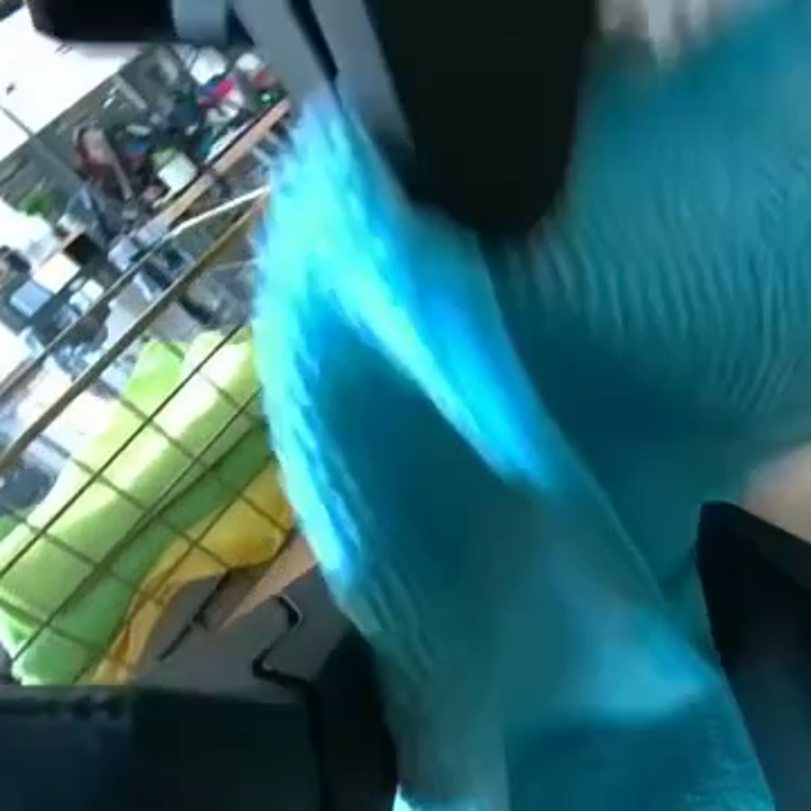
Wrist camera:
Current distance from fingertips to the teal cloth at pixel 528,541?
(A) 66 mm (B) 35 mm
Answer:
B
